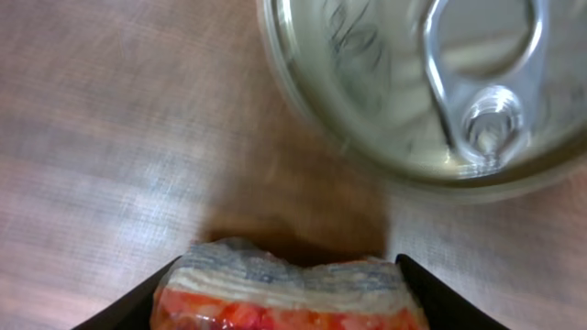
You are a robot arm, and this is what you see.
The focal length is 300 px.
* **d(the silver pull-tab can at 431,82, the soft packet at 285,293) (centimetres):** 5.5
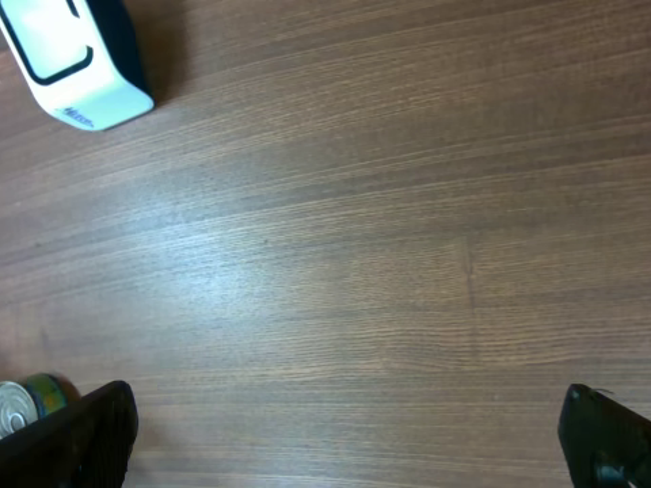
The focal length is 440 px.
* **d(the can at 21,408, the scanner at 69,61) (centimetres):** 33.6
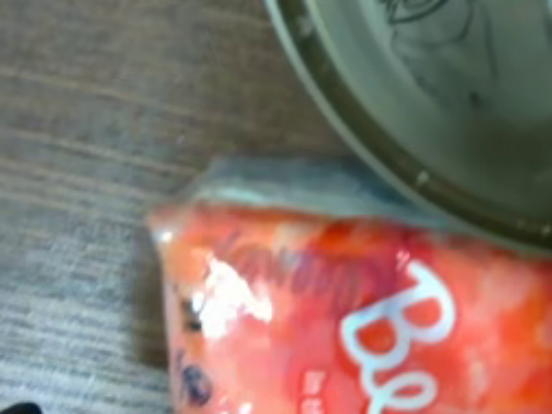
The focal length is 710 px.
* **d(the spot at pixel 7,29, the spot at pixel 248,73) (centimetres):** 3.5
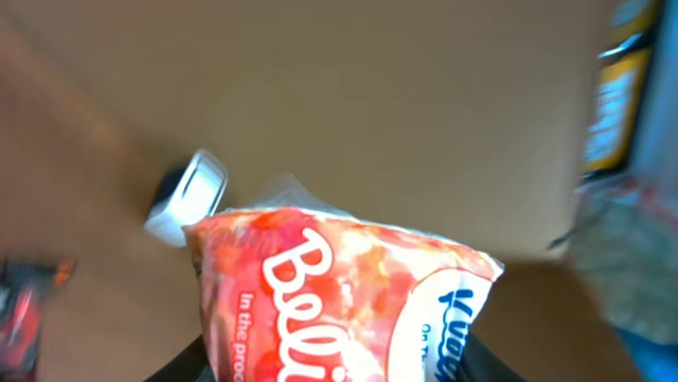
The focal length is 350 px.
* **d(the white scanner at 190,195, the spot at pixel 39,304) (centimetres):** 23.7
